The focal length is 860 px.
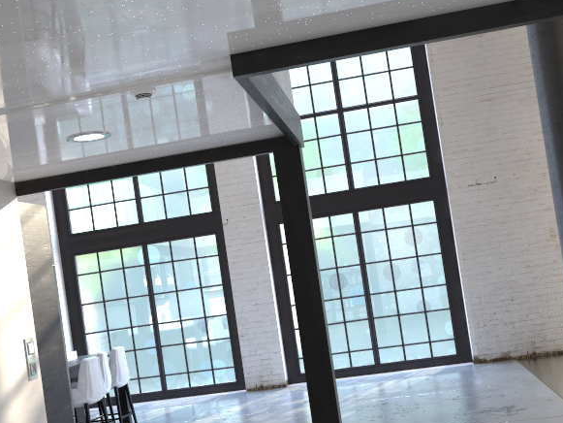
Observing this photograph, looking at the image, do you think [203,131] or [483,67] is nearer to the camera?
[203,131]

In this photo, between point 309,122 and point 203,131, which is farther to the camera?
point 309,122

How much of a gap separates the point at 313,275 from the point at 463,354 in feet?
22.8

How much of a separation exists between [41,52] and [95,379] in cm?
595

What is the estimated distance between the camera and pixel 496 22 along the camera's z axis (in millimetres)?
3103

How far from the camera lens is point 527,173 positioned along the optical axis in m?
11.2

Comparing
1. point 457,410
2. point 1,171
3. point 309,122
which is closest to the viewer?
point 1,171

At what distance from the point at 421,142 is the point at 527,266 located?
2.16 m

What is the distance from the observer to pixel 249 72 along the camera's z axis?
3.21 metres

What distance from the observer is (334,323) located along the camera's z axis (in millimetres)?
11722

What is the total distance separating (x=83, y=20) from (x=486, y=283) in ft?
30.5

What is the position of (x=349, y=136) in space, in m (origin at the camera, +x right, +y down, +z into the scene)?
(0.92, -1.02, 11.87)

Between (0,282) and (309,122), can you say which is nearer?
(0,282)

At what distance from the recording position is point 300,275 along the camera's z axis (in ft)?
16.5

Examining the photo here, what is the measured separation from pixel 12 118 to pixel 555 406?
5645 mm

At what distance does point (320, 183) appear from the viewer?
11880 millimetres

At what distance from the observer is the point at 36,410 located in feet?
17.0

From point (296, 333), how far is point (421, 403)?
3376 millimetres

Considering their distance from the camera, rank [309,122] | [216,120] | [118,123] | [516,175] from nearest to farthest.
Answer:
[118,123] < [216,120] < [516,175] < [309,122]

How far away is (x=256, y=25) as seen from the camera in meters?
2.92

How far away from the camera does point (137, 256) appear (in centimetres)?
1217

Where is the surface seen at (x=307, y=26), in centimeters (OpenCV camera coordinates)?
(9, -64, 303)

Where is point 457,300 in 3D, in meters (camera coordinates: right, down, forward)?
(2.34, 1.18, 11.48)
